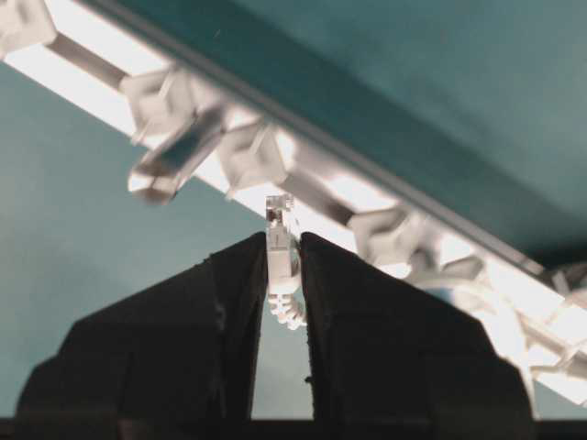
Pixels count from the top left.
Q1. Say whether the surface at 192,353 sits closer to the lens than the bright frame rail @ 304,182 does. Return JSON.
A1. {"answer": true}

